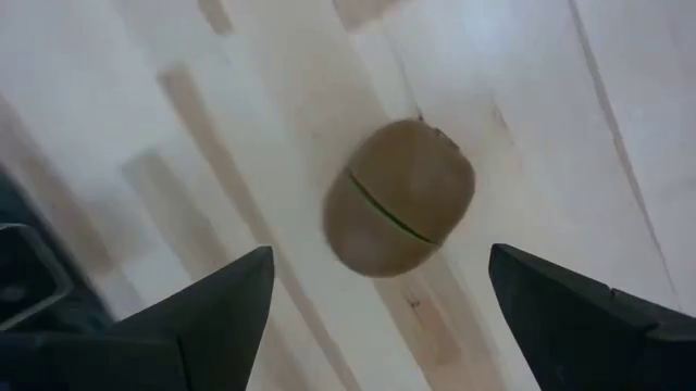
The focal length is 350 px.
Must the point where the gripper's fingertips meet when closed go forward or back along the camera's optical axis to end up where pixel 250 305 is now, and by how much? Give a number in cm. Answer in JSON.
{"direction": "back", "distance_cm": 2.3}

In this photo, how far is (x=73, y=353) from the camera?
3.9cm

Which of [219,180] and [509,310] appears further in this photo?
[219,180]

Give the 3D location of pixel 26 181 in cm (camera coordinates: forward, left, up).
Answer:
(18.0, 16.6, 0.9)

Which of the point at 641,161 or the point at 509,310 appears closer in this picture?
the point at 509,310

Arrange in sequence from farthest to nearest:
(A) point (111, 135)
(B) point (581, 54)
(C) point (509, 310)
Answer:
(A) point (111, 135) → (B) point (581, 54) → (C) point (509, 310)

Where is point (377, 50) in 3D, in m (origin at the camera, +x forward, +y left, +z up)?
(0.155, -0.013, 0.065)

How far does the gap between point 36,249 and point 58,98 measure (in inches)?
2.95

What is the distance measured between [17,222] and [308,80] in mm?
160

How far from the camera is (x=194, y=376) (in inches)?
2.46

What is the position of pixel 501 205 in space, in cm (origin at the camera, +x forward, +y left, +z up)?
(16.9, -7.3, -0.4)

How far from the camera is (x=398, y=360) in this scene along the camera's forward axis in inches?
7.65

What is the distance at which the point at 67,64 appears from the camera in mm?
165

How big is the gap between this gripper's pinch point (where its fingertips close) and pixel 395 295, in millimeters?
83

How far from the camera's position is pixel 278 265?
0.184m

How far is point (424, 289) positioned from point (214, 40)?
0.513ft

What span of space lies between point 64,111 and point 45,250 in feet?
0.232

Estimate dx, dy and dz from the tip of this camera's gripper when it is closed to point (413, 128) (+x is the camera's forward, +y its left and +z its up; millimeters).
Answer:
(23, -13, 45)

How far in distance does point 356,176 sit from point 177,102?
0.097 m

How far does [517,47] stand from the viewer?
0.152 meters

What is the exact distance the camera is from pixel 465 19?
0.492 feet

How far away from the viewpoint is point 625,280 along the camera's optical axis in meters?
0.175

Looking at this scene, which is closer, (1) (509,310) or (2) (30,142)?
(1) (509,310)

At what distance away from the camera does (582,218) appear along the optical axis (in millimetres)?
169

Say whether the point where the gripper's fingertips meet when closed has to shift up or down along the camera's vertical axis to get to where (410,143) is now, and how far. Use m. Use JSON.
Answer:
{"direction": "up", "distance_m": 0.038}

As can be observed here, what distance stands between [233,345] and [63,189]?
0.537ft

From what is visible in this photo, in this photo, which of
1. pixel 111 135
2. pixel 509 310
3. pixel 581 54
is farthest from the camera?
pixel 111 135
